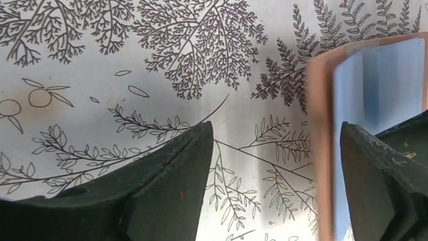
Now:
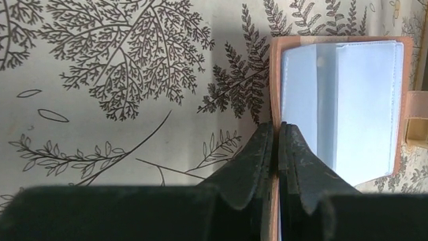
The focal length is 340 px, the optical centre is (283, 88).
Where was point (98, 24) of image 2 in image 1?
[173, 20]
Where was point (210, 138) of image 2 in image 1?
[261, 122]
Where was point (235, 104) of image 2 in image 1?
[284, 93]
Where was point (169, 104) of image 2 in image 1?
[226, 89]
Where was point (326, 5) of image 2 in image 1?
[377, 5]
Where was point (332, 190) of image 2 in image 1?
on the gripper
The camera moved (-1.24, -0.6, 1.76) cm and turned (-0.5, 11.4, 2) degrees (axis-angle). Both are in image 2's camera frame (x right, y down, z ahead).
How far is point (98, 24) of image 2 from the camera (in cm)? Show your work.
Same point in image 1: (173, 20)
Lens distortion: small
Corrected for the turn = (173, 20) rotated by (0.5, -11.4, -2) degrees = (89, 16)
Shift in x = 89 − 98 = -9 px, too small to triangulate
Depth by eye ≈ 11.3 cm
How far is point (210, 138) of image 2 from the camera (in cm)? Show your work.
Same point in image 1: (261, 122)
Lens distortion: small
Corrected for the turn = (261, 122) rotated by (0.5, -11.4, -2) degrees = (193, 122)
Shift in x = 193 − 210 = -17 px
Pixels from centre = 193 − 283 = -90 px
Depth = (focal length × move right − pixels from centre × move ahead) ÷ shift = (340 × (-1.24) − (-90) × 1.76) ÷ (-17) = (-421.6 − (-158.4)) ÷ (-17) = -263.2 ÷ (-17) = 15.5 cm
